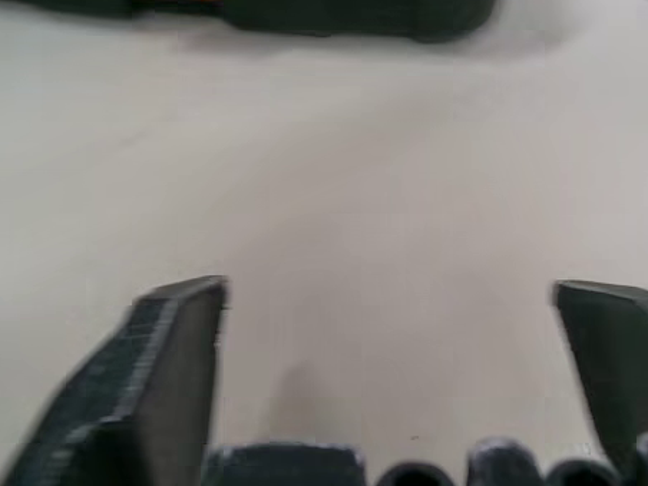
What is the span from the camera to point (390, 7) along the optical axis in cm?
20.1

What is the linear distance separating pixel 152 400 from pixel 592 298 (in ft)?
0.22

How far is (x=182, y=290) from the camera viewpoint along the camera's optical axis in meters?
0.09

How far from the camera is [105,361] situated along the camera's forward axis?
0.222ft

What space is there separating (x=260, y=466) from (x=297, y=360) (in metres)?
0.07

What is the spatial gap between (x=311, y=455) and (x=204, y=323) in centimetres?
3.9

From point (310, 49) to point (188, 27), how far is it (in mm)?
46

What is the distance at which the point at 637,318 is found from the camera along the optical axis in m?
0.07

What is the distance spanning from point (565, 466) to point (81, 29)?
218 millimetres

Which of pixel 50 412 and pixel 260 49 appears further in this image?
pixel 260 49

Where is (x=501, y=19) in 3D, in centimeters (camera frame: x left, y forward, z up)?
(-7.0, 22.4, 8.8)

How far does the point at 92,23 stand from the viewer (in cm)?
21.6

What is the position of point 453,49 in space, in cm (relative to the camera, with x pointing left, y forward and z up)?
(-4.8, 21.0, 7.1)

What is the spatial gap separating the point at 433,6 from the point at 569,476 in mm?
180

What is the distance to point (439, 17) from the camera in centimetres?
20.3

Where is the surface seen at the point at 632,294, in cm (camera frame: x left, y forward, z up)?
(-4.5, 7.9, -0.7)

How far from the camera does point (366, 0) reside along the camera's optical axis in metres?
0.20

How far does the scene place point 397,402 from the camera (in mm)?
124

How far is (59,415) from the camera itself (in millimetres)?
61
